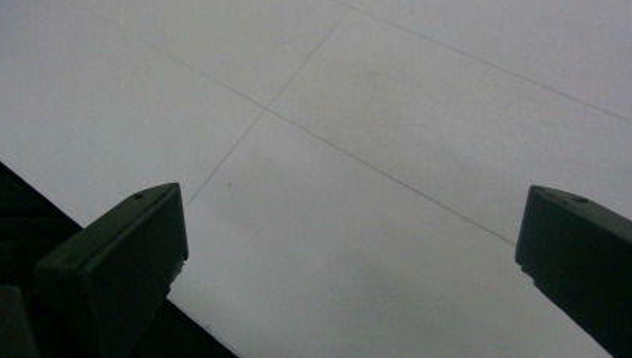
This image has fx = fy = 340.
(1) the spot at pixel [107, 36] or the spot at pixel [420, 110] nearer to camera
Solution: The spot at pixel [420, 110] is nearer.
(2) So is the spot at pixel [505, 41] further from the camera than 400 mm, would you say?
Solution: No
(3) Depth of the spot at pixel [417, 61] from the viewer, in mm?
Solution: Approximately 200 mm.
